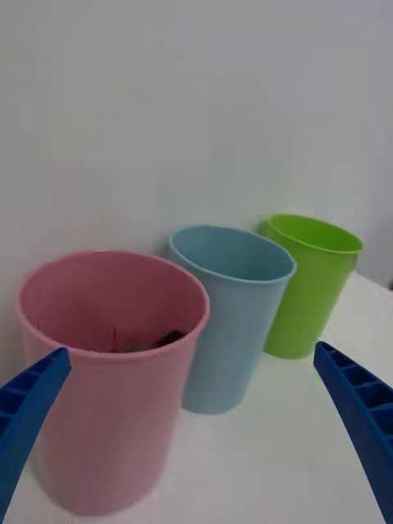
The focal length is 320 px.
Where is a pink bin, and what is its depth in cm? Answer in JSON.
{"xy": [107, 385], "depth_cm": 23.1}
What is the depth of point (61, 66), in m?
0.29
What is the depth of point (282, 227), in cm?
60.2
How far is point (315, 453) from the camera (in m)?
0.43
